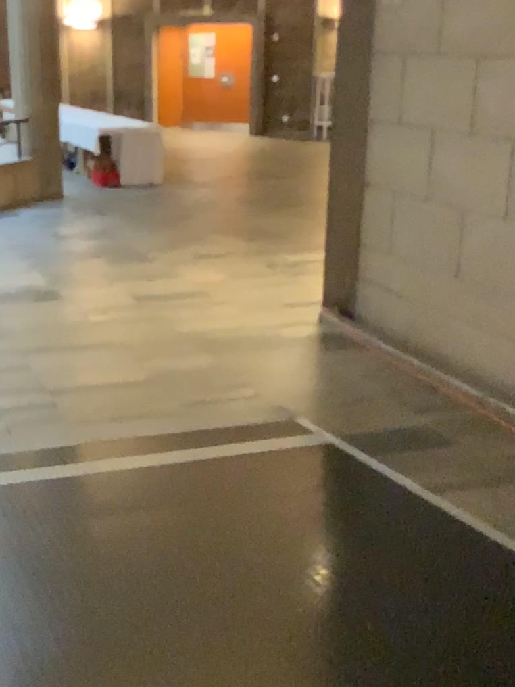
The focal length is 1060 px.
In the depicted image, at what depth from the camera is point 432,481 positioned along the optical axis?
448 cm

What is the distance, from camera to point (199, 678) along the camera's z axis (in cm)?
276

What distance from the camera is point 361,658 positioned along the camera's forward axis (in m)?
2.88

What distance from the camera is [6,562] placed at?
3.47 meters

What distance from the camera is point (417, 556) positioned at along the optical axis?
359cm

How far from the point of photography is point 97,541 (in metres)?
3.66

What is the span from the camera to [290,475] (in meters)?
4.35

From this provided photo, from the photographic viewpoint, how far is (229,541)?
366 centimetres

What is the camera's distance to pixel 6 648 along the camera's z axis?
2892 millimetres
